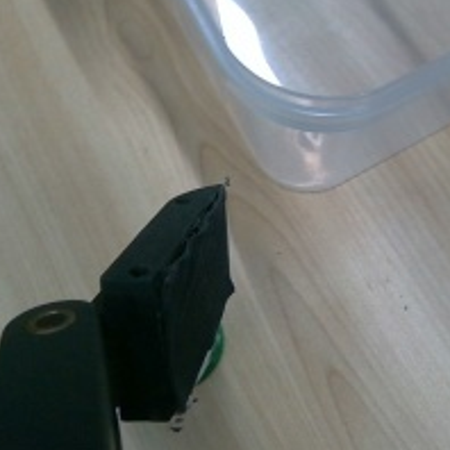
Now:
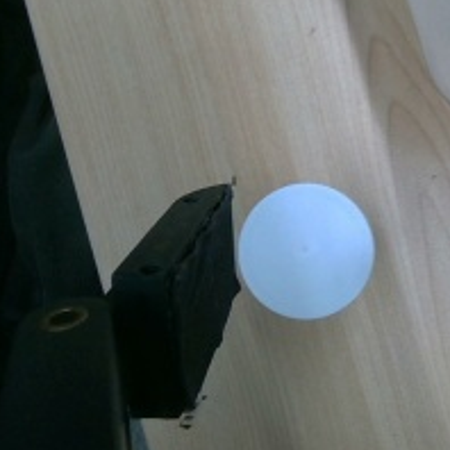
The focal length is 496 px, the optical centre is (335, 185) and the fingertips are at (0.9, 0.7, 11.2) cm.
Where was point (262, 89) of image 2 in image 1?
[108, 211]
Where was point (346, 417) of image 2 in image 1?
out of view
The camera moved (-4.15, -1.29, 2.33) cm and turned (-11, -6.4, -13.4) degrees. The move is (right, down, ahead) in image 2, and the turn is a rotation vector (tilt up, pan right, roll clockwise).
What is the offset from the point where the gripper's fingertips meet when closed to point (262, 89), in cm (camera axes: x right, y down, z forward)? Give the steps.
Match in image 1: (108, 211)
Lens distortion: small
With the camera's turn undone = (108, 211) rotated by (11, 6.4, 13.4) degrees = (179, 71)
Parallax in x = 179 - 262 = -83 px
Pixels from centre = 179 - 335 = -156 px
Depth = (focal length * move right - pixels from centre * move ahead) / parallax = (496 * (-4.15) - (-156) * 2.33) / (-83) = (-2058.4 - (-363.48)) / (-83) = -1694.92 / (-83) = 20.4 cm
Right of the camera = (x - centre x) * depth / focal length = (262 - 335) * 20.4 / 496 = -3.0 cm
Down from the camera = (y - centre y) * depth / focal length = (89 - 185) * 20.4 / 496 = -3.9 cm
From the fingertips = (right, down, depth) - fingertips = (-3.0, -3.9, 20.4) - (0.9, 0.7, 11.2) = (-3.9, -4.6, 9.2) cm
Is that point where the fingertips would close? no
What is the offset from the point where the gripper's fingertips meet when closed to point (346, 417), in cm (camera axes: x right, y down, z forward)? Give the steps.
Match in image 1: out of view, so can't triangulate
Depth by eye ≈ 19.2 cm
Right of the camera = (x - centre x) * depth / focal length = (346 - 335) * 19.2 / 496 = 0.4 cm
Down from the camera = (y - centre y) * depth / focal length = (417 - 185) * 19.2 / 496 = 9.0 cm
From the fingertips = (right, down, depth) - fingertips = (0.4, 9.0, 19.2) - (0.9, 0.7, 11.2) = (-0.5, 8.3, 8.0) cm
Is that point where the fingertips would close? no
